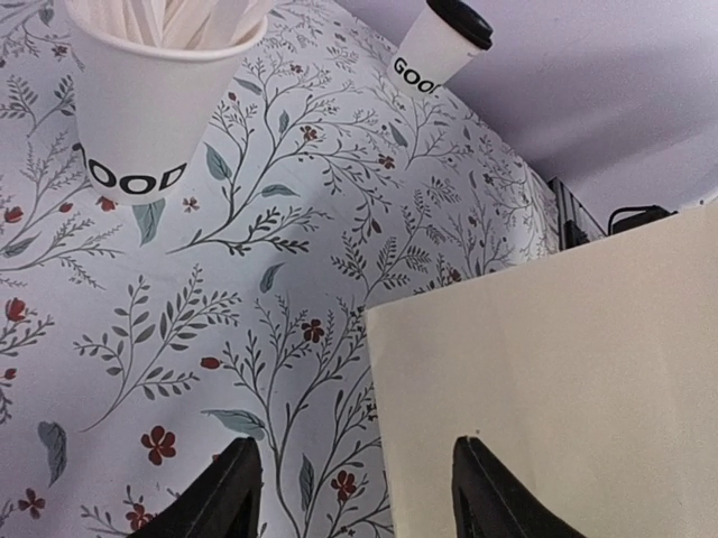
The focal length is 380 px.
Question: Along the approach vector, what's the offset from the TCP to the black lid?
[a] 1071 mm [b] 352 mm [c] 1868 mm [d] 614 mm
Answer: b

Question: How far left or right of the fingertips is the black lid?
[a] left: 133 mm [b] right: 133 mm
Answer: b

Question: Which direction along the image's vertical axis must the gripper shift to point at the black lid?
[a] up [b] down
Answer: a

